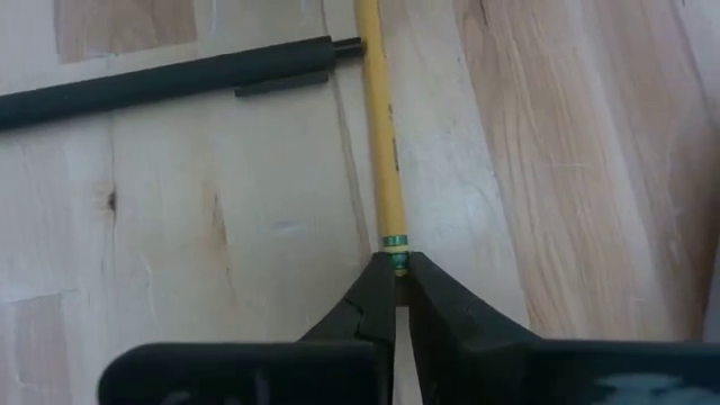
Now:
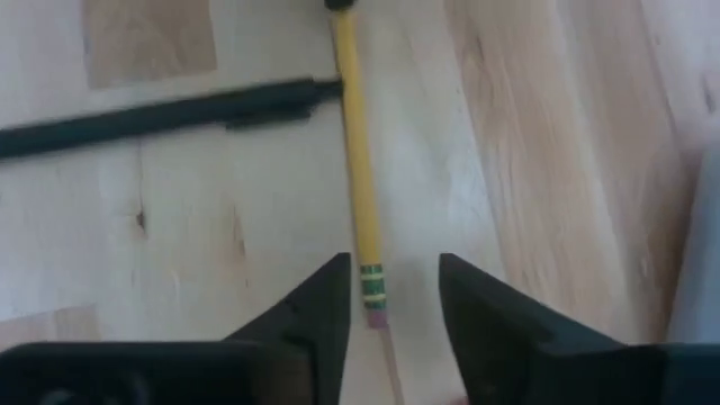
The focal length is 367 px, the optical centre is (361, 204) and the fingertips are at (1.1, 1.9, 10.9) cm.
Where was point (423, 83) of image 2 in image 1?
[424, 50]
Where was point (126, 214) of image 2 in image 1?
[95, 195]
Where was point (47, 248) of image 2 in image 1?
[8, 234]
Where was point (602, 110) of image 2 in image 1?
[622, 78]
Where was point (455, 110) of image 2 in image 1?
[455, 82]
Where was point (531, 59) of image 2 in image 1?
[541, 22]
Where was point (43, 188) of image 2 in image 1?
[5, 168]
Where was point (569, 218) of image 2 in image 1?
[588, 197]
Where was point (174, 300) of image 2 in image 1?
[147, 294]
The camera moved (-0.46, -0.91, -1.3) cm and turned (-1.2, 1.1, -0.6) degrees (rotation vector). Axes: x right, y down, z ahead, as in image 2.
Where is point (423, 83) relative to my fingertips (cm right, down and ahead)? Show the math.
In image 1: (424, 50)
Lens distortion: small
With the camera's turn undone = (424, 50) rotated by (1.2, -1.1, 0.6) degrees = (419, 42)
Shift in y = 42 - 83 = -41 px
Pixels from centre = 42 - 204 = -162 px
Depth = (focal length × move down - pixels from centre × move ahead) / shift = (367 × (-0.91) - (-162) × (-1.3)) / (-41) = (-333.97 - 210.6) / (-41) = -544.57 / (-41) = 13.3 cm
Right of the camera = (x - centre x) × depth / focal length = (423 - 361) × 13.3 / 367 = 2.2 cm
Down from the camera = (y - centre y) × depth / focal length = (83 - 204) × 13.3 / 367 = -4.4 cm
Offset = (right, down, depth) - fingertips = (2.2, -4.4, 13.3) - (1.1, 1.9, 10.9) = (1.1, -6.3, 2.4) cm
Would closing now pinch that exact spot? no
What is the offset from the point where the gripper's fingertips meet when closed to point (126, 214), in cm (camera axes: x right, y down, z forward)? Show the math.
In image 1: (95, 195)
Lens distortion: small
With the camera's turn undone = (95, 195) rotated by (1.2, -1.1, 0.6) degrees = (84, 184)
Shift in x = 84 - 126 = -42 px
Pixels from centre = 84 - 361 = -277 px
Depth = (focal length × move right - pixels from centre × move ahead) / shift = (367 × (-0.46) - (-277) × (-1.3)) / (-42) = (-168.82 - 360.1) / (-42) = -528.92 / (-42) = 12.6 cm
Right of the camera = (x - centre x) × depth / focal length = (126 - 361) × 12.6 / 367 = -8.1 cm
Down from the camera = (y - centre y) × depth / focal length = (214 - 204) × 12.6 / 367 = 0.3 cm
Offset = (right, down, depth) - fingertips = (-8.1, 0.3, 12.6) - (1.1, 1.9, 10.9) = (-9.2, -1.6, 1.7) cm
Would closing now pinch that exact spot? no
